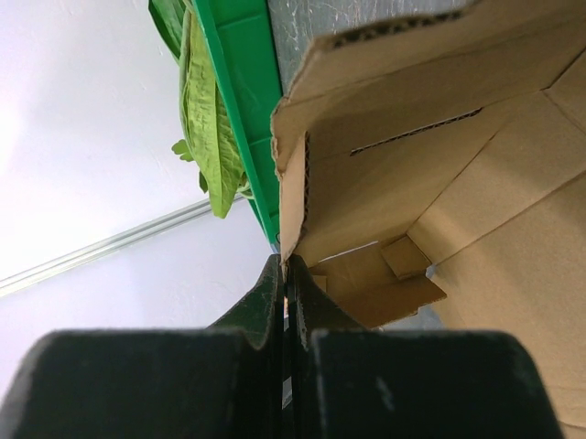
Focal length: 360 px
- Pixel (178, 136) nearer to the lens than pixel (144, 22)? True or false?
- False.
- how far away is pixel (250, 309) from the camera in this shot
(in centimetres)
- Approximately 9.0 centimetres.
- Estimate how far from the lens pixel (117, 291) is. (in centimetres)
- That's 91.1 centimetres.
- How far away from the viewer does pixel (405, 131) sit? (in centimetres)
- 10.1 centimetres, roughly.
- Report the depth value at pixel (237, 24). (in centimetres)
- It's about 29.7 centimetres away.
